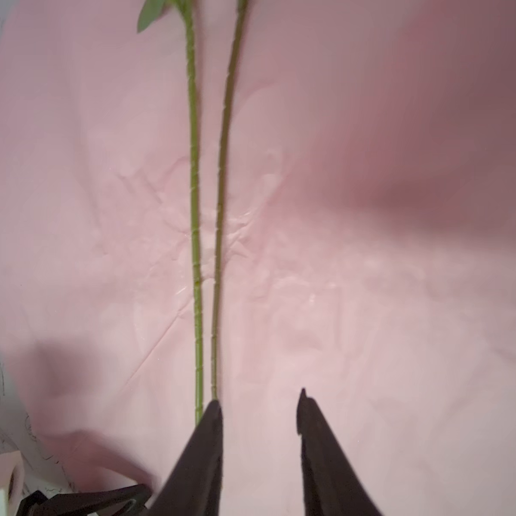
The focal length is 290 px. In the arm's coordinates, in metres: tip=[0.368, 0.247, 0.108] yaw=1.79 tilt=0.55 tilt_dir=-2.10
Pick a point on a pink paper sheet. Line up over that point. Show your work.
Pink paper sheet: at (452, 280)
Where the gripper would land: (319, 321)
Error right in the image ≈ 0.070 m
Error up in the image ≈ 0.029 m
Image right, in the arm's axes = (cos(yaw), sin(yaw)) = (cos(1.79), sin(1.79)) = (-0.217, 0.976)
Image up, in the arm's axes = (-sin(yaw), cos(yaw)) = (-0.976, -0.217)
Move = error right × image right + error up × image up = 0.070 × (-0.217, 0.976) + 0.029 × (-0.976, -0.217) = (-0.043, 0.062) m
Target = tip + move = (0.368, 0.247) + (-0.043, 0.062) = (0.325, 0.309) m
Length of the move = √((-0.043)² + 0.062²) = 0.075 m
Lined up to begin with (within 0.02 m)? 0.075 ≥ 0.02, so no
